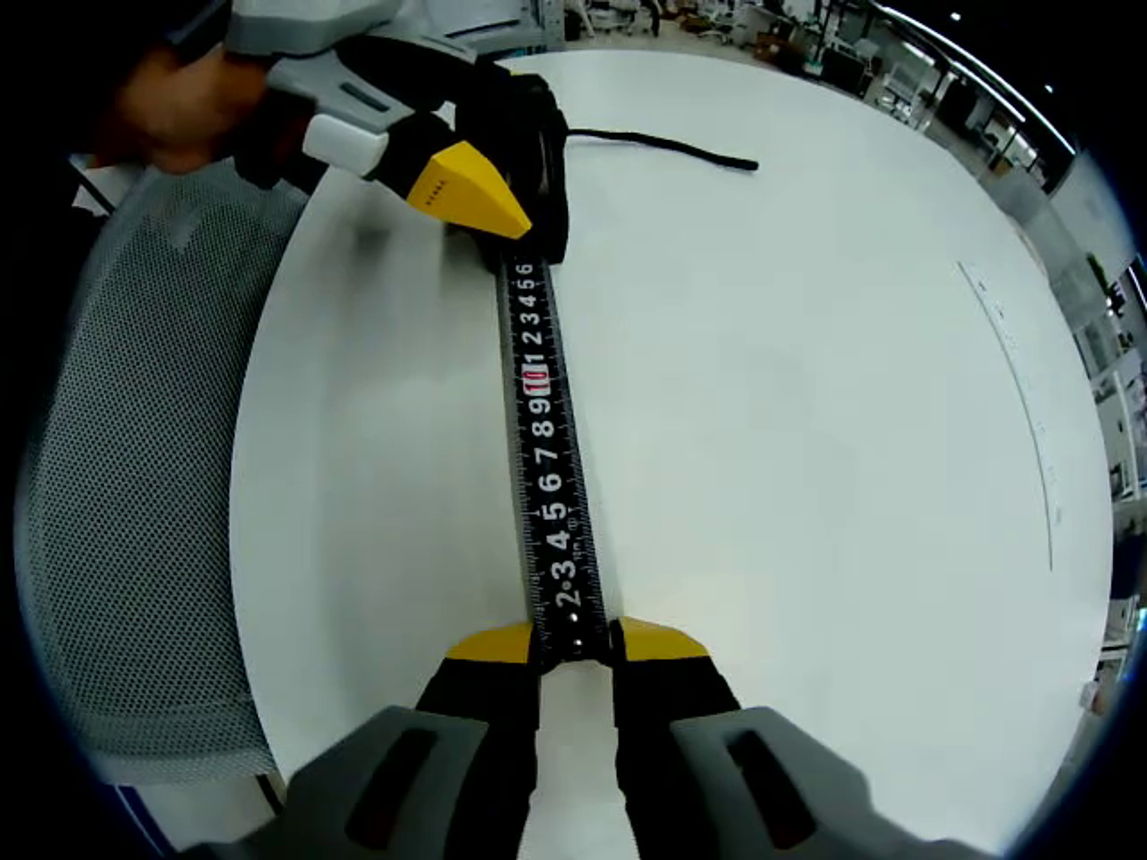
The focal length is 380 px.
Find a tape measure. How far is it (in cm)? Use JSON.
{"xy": [563, 583], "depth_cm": 11.5}
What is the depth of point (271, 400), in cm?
15.5
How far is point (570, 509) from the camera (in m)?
0.124
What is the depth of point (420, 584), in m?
0.130
